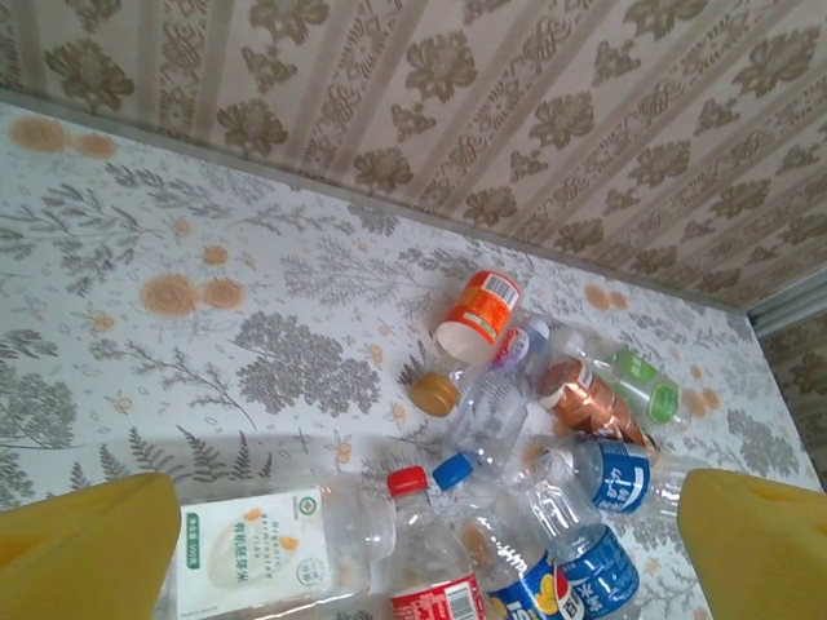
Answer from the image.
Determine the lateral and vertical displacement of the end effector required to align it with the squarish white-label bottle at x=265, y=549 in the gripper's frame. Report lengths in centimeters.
Left by 9.4 cm, down by 19.0 cm.
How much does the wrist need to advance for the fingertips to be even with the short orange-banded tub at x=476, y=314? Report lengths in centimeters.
34.7 cm.
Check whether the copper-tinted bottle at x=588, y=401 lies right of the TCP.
Yes.
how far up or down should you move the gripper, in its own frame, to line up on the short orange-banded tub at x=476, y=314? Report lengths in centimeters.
Down by 13.4 cm.
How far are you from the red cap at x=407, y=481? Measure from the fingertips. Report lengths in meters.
0.293 m.
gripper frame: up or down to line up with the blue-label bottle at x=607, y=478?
Down.
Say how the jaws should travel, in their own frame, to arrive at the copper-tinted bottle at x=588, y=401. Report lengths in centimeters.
Right by 15.9 cm, down by 21.3 cm, forward by 32.3 cm.
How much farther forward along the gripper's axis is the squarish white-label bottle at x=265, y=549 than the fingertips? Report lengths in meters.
0.139 m.
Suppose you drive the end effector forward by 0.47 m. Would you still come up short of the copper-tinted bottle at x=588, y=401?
No.
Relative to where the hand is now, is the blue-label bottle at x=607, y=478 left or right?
Right.
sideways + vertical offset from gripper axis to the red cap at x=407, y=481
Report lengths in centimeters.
Left by 1.0 cm, down by 20.4 cm.
